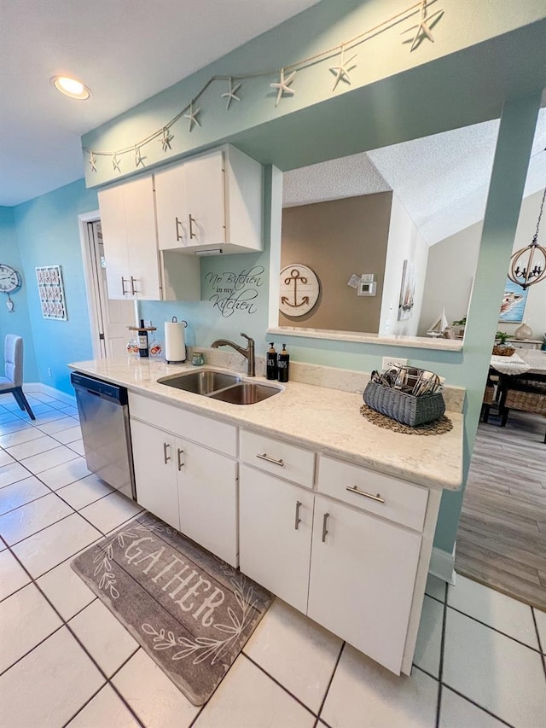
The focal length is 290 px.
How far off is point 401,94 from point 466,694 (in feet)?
7.48

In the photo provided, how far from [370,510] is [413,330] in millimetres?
5803

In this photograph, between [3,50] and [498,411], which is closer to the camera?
[3,50]

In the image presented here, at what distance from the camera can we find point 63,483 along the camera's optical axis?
226cm

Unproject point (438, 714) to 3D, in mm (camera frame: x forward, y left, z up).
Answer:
(1043, -591, -1254)

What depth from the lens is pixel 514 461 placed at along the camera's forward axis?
2.72 metres

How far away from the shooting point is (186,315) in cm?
234

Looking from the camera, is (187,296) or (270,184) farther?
(187,296)

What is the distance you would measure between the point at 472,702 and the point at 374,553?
701 mm

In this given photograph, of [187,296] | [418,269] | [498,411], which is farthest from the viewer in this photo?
[418,269]

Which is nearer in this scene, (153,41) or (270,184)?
(153,41)

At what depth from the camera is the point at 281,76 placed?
1.21 meters

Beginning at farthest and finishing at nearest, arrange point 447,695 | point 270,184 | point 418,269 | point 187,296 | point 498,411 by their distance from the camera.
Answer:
1. point 418,269
2. point 498,411
3. point 187,296
4. point 270,184
5. point 447,695

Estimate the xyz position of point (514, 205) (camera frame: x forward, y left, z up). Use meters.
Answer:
(1.20, -0.99, 0.65)

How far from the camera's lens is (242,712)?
104cm

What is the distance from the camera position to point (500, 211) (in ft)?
4.01

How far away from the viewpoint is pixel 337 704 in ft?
3.49

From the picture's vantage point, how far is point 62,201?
10.7ft

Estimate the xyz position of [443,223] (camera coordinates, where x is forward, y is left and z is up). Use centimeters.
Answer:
(501, -293, 242)

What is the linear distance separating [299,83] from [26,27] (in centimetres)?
120

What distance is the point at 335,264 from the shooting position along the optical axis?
321cm

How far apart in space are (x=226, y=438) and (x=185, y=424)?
284 millimetres

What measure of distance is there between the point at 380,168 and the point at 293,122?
125 centimetres
